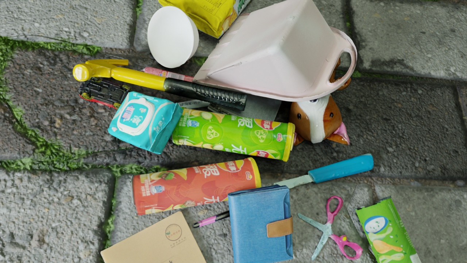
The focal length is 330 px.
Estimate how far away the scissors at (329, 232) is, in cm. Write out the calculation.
Edges: (331, 196), (357, 259)
Physical size across the view ≈ 12.6 cm
Size in pixels = √((357 − 331)² + (259 − 196)²) = 68 px
Distance = focal length × physical size ÷ size in pixels = 330 × 12.6 ÷ 68 = 61.1 cm
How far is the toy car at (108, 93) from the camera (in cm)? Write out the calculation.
Edges: (80, 85), (124, 98)
Physical size across the view ≈ 8.8 cm
Size in pixels = √((124 − 80)² + (98 − 85)²) = 46 px
Distance = focal length × physical size ÷ size in pixels = 330 × 8.8 ÷ 46 = 63.1 cm
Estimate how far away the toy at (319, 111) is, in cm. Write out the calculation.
Edges: (339, 58), (339, 143)
Physical size across the view ≈ 16.7 cm
Size in pixels = 143 − 58 = 85 px
Distance = focal length × physical size ÷ size in pixels = 330 × 16.7 ÷ 85 = 64.8 cm
